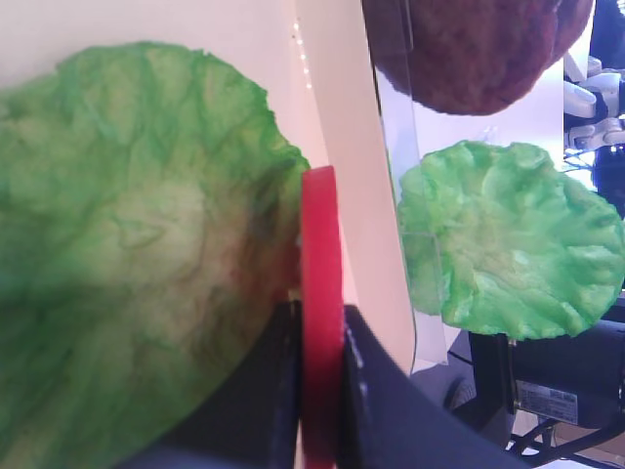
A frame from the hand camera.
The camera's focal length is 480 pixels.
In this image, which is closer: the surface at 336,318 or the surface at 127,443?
The surface at 336,318

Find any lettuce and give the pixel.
126,275

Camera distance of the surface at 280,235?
About 15.5 centimeters

